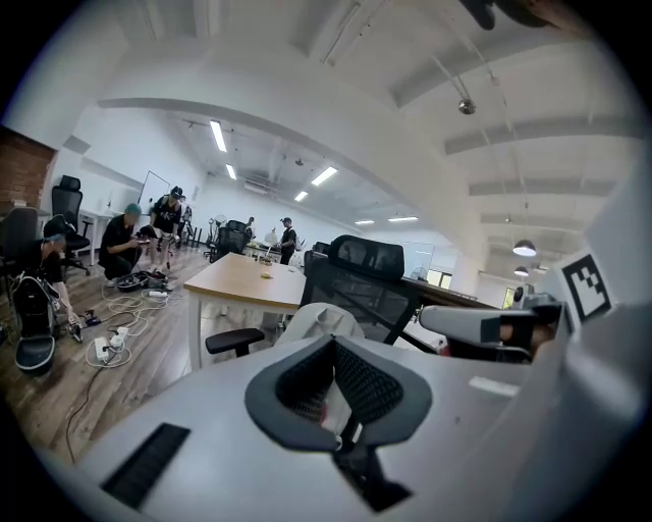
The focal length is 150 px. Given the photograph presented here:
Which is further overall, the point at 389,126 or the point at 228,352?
the point at 389,126

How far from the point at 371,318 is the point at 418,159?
2.822 m

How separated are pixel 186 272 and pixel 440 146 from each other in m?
5.754

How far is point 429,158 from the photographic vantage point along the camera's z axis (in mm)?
2260

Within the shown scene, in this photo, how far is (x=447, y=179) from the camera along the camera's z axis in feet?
8.564

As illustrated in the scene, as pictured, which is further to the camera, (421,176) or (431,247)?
(431,247)

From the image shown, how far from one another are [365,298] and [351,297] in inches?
2.36

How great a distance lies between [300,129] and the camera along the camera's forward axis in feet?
4.404

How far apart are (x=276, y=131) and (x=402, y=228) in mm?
5156

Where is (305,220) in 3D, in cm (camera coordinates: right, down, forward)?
(-86.6, -150.0, 581.4)

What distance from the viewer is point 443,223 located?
272.5 centimetres

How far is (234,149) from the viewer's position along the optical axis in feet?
11.990

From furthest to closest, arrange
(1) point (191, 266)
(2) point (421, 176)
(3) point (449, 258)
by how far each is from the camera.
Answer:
(3) point (449, 258) → (1) point (191, 266) → (2) point (421, 176)

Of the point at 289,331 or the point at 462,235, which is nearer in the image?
the point at 289,331

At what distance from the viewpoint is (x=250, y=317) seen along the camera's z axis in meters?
1.777

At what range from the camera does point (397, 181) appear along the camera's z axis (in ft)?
6.570

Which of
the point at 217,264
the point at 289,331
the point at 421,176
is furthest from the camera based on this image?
the point at 421,176

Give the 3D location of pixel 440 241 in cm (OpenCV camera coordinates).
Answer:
(394.2, -64.2, 466.3)

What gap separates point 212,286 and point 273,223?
17.757ft

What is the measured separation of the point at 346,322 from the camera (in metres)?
0.443

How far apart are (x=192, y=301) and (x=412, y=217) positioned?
5.739 m

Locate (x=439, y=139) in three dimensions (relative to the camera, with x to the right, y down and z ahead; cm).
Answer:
(229.5, -247.1, 225.7)

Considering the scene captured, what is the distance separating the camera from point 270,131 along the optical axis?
1355mm
